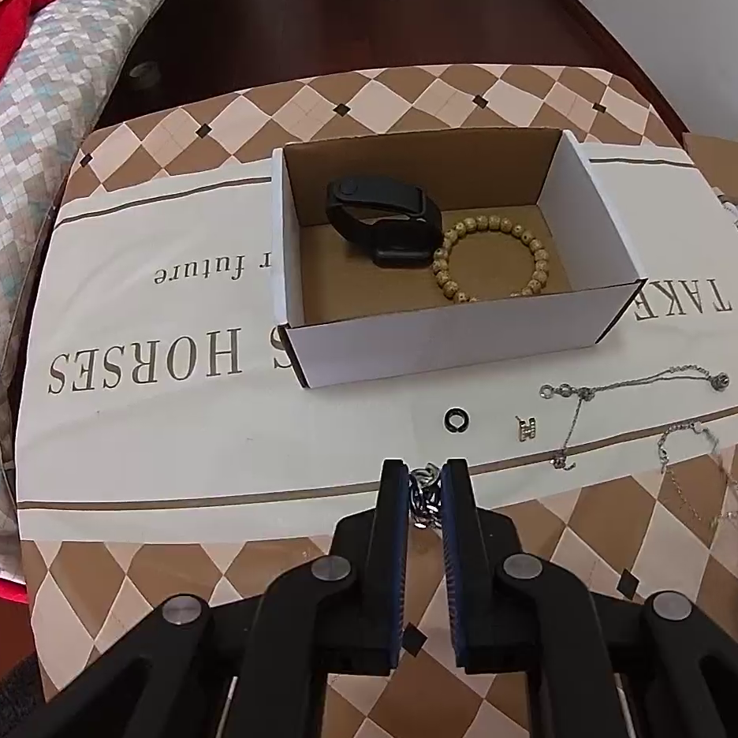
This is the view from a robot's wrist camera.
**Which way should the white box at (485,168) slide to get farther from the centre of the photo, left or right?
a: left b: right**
b

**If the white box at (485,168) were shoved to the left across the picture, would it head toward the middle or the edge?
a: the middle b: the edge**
a

